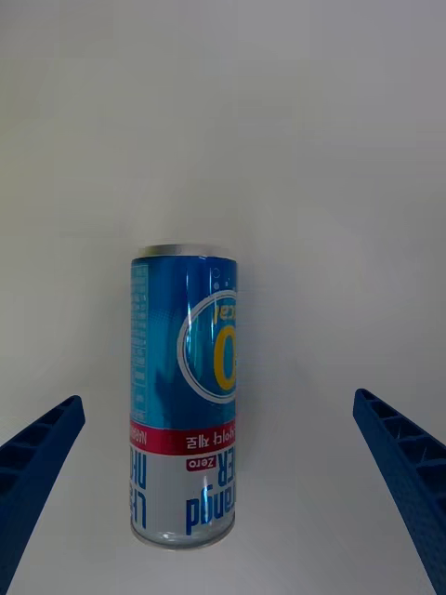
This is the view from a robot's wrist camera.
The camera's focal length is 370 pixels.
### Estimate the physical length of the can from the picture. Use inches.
5.2

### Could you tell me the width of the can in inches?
1.9

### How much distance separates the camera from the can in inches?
6.2

